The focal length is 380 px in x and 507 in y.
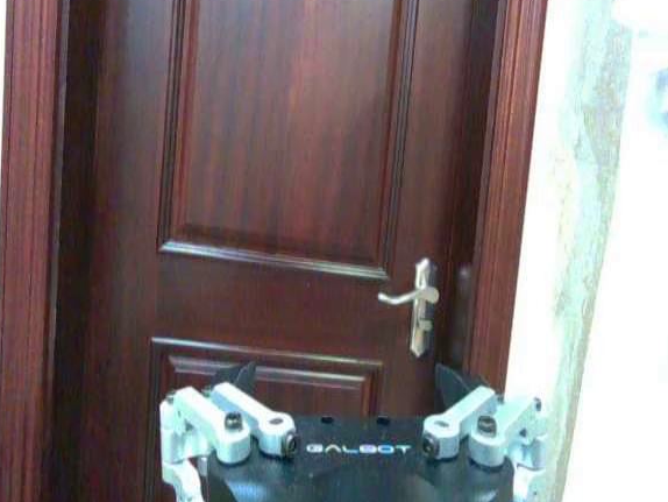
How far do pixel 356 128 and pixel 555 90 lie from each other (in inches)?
13.97

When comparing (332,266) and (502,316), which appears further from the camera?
(332,266)

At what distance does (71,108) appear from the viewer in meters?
0.584

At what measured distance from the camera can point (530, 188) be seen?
0.679m

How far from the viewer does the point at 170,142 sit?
2.234ft

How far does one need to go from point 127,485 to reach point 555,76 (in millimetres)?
954

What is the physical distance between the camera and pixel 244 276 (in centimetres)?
70.6

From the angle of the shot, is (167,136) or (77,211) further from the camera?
(167,136)

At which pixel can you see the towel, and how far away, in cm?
(648, 256), 71.3 cm

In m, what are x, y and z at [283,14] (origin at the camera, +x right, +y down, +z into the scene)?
(-0.094, -0.329, 0.702)

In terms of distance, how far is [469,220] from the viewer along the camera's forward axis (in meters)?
0.700

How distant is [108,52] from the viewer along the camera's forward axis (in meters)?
0.655

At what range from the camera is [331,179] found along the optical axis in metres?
0.727

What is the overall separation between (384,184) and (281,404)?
0.377 metres

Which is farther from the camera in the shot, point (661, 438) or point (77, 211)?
point (661, 438)

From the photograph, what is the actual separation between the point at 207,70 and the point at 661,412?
0.977 meters

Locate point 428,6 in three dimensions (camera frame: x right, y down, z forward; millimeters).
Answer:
(184, -355, 737)

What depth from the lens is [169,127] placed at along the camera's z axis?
2.230 ft
